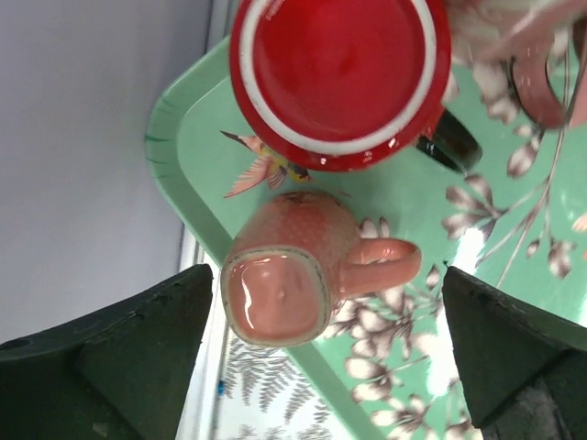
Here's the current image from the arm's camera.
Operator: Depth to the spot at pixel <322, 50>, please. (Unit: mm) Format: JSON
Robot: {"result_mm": 138}
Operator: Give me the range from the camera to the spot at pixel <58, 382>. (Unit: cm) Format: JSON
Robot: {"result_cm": 7.0}
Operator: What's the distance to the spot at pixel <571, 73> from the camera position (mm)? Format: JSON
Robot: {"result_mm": 200}
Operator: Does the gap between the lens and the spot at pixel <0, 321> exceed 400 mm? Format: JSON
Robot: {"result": false}
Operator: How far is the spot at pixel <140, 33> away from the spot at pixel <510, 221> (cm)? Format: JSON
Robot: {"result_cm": 22.2}
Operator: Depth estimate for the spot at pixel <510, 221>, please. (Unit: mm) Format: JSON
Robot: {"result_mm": 218}
